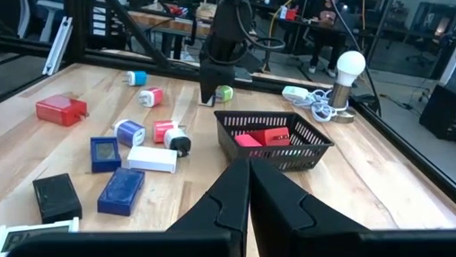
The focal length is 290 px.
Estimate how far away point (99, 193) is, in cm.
33.0
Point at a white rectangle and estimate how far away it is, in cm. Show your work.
Pixel: (153, 159)
Opposite edges: (127, 156), (175, 161)
Size in pixels = √((175 - 127)² + (161 - 156)²) = 48 px
True size ≈ 6.0 cm
Distance = focal length · true size / size in pixels = 290 · 6.0 / 48 = 36.2 cm
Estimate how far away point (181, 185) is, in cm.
36.9
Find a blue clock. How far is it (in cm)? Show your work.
Pixel: (105, 156)
Opposite edges: (91, 154), (118, 154)
Size in pixels = 118 - 91 = 27 px
True size ≈ 3.4 cm
Distance = focal length · true size / size in pixels = 290 · 3.4 / 27 = 36.5 cm
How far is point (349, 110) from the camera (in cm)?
71.4
